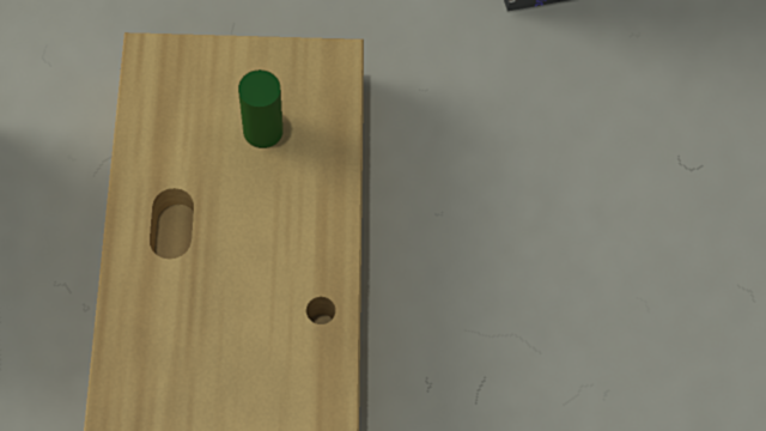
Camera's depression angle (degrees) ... 66
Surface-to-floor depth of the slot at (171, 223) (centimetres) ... 1.0
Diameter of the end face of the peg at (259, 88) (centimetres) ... 1.0
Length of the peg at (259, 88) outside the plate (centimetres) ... 2.2
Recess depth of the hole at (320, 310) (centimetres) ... 1.2
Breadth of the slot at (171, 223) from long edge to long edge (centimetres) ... 1.0
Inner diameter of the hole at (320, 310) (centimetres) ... 0.7
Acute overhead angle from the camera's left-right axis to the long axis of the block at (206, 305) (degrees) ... 90
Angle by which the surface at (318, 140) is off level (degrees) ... 0
